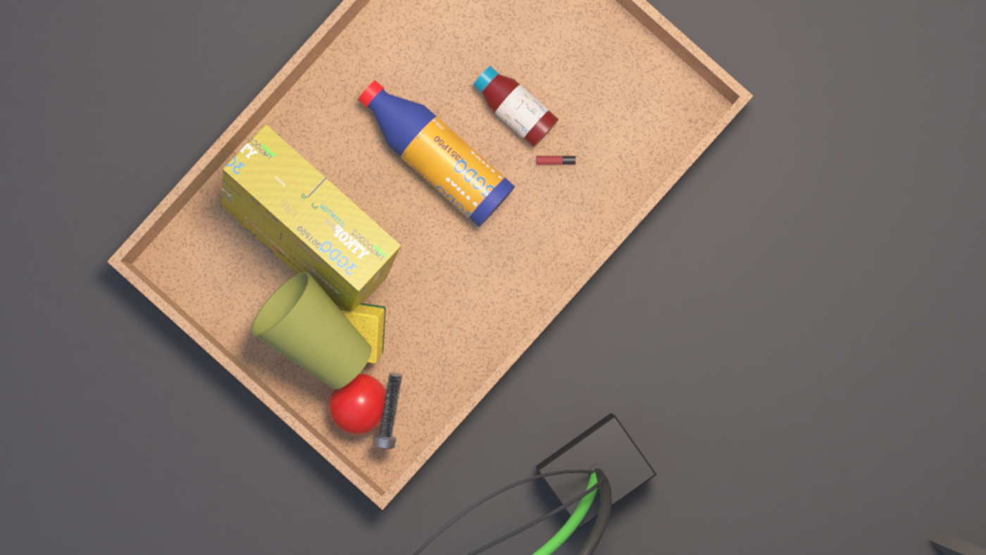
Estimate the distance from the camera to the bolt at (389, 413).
~7.3 feet
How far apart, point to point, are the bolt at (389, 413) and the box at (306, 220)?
~0.8 feet
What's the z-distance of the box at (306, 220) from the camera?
~7.0 feet
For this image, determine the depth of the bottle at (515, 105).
~7.4 feet
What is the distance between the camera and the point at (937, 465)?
~7.5 feet
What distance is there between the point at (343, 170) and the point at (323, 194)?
~0.6 feet
